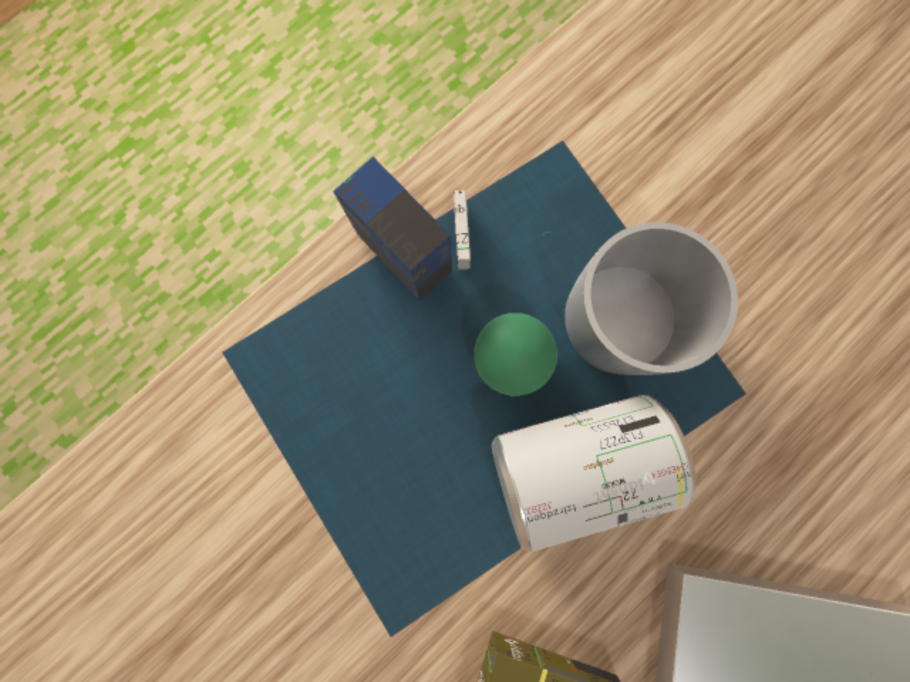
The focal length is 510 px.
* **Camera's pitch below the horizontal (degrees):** 82°
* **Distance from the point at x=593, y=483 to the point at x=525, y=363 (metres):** 0.082 m
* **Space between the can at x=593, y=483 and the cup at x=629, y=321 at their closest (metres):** 0.013 m
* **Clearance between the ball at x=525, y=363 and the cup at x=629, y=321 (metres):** 0.015 m
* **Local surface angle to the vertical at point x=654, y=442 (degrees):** 72°
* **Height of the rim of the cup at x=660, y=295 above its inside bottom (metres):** 0.072 m
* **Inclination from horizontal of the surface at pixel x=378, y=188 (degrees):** 0°
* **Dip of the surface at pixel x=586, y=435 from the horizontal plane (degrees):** 43°
